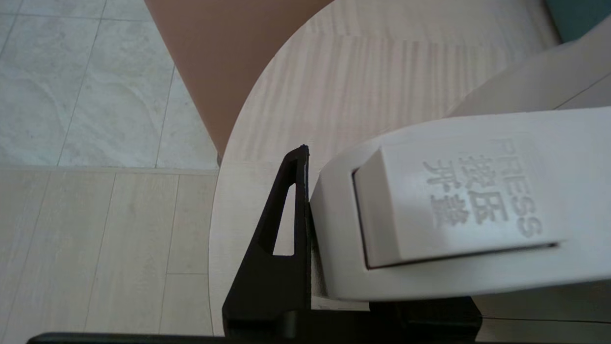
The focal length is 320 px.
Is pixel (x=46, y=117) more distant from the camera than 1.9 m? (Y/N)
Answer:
N
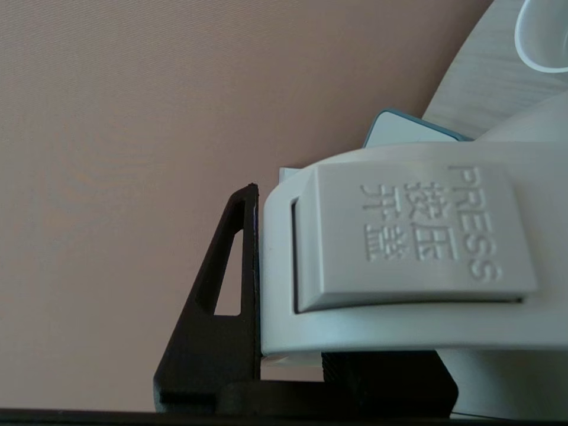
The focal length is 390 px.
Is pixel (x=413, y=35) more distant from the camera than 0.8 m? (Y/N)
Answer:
N
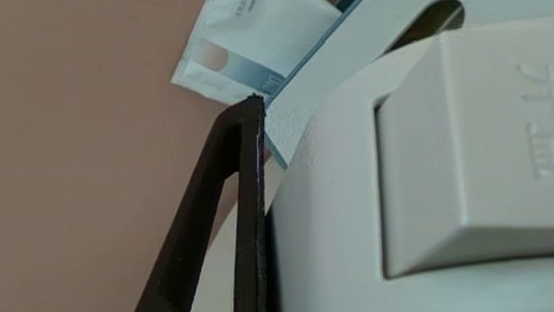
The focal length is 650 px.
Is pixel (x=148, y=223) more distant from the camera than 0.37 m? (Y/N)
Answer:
Y
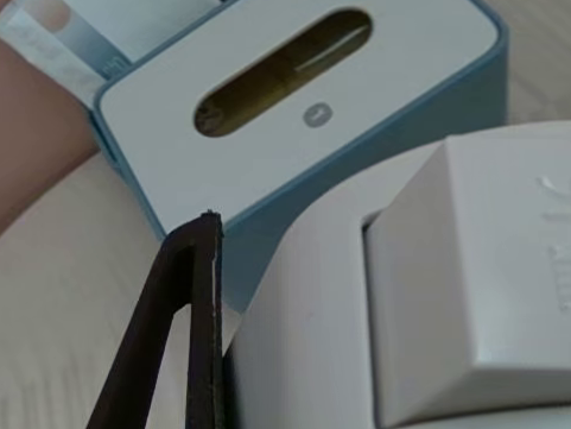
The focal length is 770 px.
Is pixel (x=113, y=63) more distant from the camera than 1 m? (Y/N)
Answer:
N
